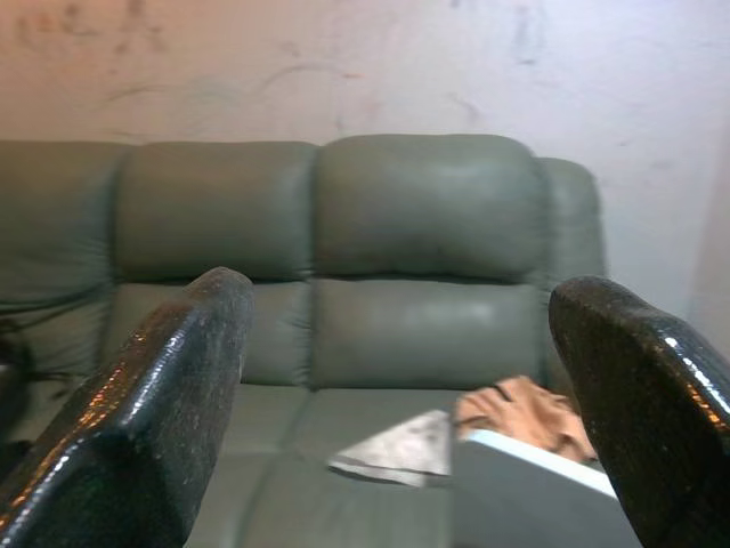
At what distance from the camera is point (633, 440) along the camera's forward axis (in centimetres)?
7.1

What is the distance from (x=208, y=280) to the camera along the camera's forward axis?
89 mm

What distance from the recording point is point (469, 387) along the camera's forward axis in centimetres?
93.8

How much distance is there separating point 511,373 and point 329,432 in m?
0.384

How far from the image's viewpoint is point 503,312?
0.954m

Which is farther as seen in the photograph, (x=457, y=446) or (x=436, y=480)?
(x=436, y=480)

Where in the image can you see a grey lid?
[536, 490]

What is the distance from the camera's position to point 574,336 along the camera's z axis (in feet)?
0.292

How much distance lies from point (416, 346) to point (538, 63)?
76.9 cm

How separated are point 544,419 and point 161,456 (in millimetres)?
855

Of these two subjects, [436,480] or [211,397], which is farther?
[436,480]

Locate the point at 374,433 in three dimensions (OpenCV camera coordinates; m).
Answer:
(0.018, 0.293, 0.830)

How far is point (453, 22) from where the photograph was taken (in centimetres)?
113.9

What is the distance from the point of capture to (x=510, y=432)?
0.787m

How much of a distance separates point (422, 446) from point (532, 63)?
942 mm

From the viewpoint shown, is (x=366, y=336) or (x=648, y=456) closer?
(x=648, y=456)

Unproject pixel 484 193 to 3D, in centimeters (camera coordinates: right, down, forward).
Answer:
(24.7, -15.7, 95.7)

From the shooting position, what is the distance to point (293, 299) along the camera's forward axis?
3.331ft
